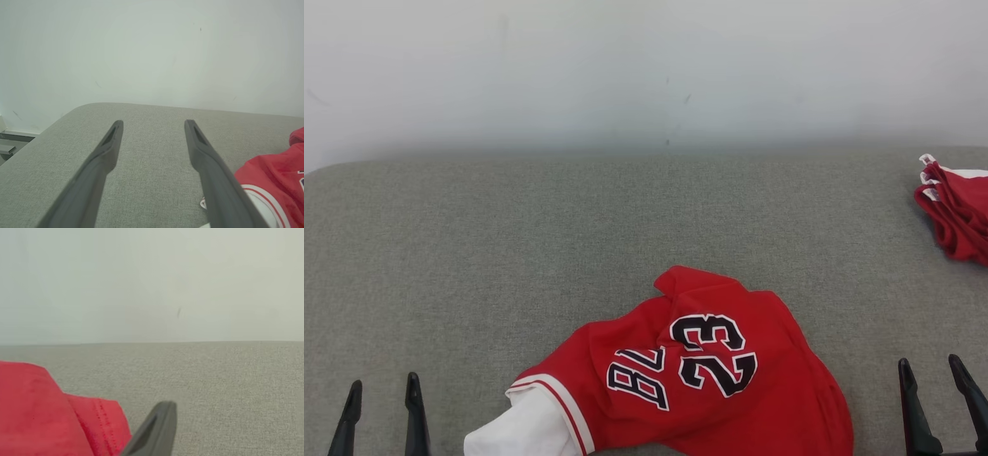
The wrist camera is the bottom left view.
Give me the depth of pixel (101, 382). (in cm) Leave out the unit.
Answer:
39.6
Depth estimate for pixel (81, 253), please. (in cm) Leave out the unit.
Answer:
68.6
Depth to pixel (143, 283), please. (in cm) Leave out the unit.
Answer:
66.9
